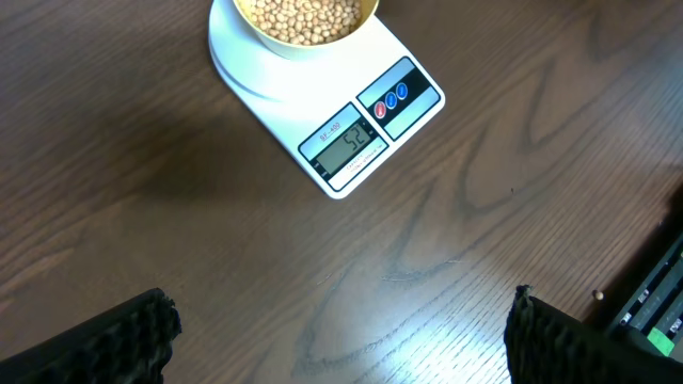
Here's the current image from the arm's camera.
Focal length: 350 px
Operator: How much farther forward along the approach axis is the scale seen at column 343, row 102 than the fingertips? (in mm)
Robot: 254 mm.
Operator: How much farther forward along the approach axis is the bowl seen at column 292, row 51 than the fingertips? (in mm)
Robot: 216 mm.
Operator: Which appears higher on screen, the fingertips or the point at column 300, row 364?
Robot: The fingertips.
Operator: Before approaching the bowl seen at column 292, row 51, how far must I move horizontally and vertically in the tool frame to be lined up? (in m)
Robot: Left by 0.039 m and up by 0.052 m.
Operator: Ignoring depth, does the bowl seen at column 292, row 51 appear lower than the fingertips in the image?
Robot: No.
